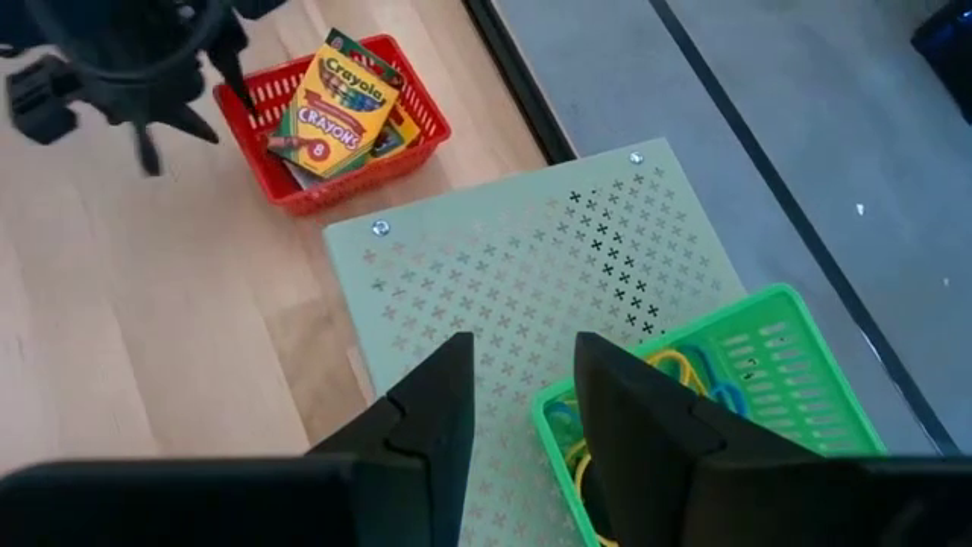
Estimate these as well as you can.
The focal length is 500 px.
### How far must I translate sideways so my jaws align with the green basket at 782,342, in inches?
The lateral move that lines the hand up with the green basket at 782,342 is 5.7 inches to the right.

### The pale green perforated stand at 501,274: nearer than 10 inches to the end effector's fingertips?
Yes.

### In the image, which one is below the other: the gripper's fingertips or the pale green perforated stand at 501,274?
The gripper's fingertips appear below the pale green perforated stand at 501,274 in the image.

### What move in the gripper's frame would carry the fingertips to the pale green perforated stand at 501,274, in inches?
Using the gripper's own axes, the move from the fingertips to the pale green perforated stand at 501,274 is 0.1 inches to the left, 1.5 inches down and 6.0 inches forward.

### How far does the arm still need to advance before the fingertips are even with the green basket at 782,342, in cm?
The green basket at 782,342 lies ahead of the gripper tips, along the gripper axis, by 13.4 centimetres.

